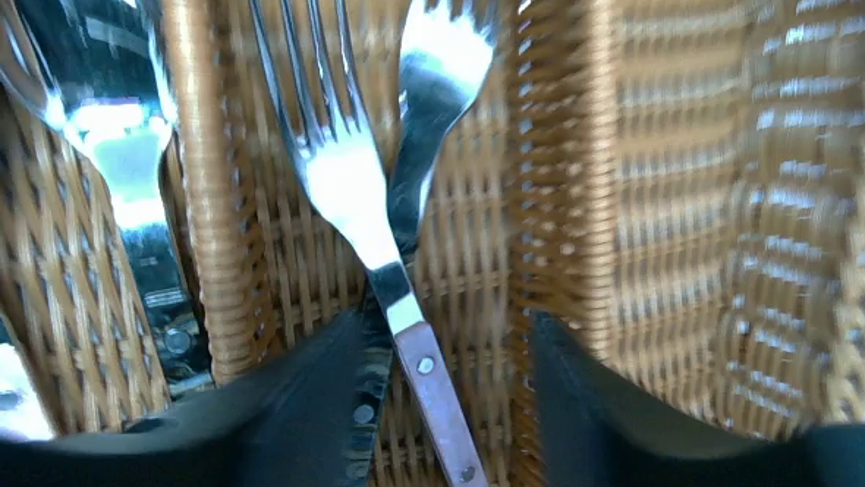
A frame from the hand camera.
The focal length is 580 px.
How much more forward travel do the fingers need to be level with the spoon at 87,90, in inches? 1.0 inches
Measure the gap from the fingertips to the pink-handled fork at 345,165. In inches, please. 2.1 inches
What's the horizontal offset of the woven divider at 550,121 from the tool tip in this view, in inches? 1.1 inches to the right
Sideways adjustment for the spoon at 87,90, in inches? 3.1 inches to the left
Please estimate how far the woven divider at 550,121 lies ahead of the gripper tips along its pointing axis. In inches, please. 1.8 inches
